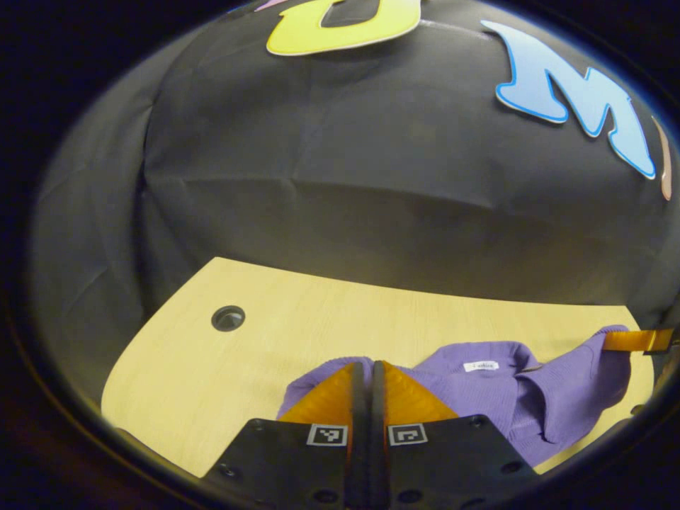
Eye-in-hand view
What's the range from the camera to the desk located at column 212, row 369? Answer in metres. Roughly 0.23 metres.
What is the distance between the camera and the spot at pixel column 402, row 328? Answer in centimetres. It's about 31 centimetres away.
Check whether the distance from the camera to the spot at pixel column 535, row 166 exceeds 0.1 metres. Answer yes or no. Yes
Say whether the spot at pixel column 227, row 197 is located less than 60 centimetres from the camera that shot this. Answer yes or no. Yes
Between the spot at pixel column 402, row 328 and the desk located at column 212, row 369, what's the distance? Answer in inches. Somewhere around 11 inches.
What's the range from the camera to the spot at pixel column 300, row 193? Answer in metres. About 0.36 metres.
